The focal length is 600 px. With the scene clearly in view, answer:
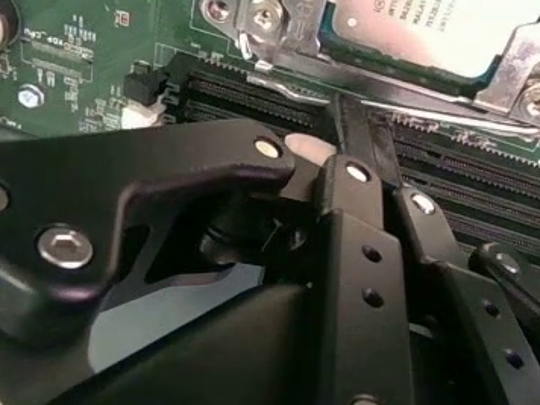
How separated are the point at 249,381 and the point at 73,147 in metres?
0.041

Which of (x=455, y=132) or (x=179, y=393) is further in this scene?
(x=455, y=132)

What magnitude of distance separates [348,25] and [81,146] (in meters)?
0.076

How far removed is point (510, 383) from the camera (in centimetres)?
8.0

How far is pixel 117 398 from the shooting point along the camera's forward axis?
64 millimetres

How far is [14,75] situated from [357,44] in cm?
10.5

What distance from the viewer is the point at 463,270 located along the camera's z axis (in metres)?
0.102

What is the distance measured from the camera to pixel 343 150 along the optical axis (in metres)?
0.127

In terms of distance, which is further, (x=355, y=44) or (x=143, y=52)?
(x=143, y=52)

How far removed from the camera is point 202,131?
104 millimetres

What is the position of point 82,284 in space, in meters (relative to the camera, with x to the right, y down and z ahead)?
(-0.021, 0.009, 0.068)

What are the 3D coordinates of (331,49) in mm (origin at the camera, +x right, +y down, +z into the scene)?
(15, -38, 145)

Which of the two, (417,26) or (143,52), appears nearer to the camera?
(417,26)

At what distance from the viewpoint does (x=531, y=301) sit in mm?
108

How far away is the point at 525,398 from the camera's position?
3.08 inches

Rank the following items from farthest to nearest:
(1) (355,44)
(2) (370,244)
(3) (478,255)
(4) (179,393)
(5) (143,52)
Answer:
(5) (143,52), (1) (355,44), (3) (478,255), (2) (370,244), (4) (179,393)

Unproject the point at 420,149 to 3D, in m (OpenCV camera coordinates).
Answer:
(0.041, -0.015, 0.162)

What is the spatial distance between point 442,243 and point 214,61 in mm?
82

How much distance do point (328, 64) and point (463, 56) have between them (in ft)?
0.109

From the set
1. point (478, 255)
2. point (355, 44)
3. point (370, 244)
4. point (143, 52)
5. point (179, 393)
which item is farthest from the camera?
point (143, 52)

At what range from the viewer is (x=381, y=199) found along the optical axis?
11.4cm

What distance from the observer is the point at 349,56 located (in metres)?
0.145

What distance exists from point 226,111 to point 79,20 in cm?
4.7
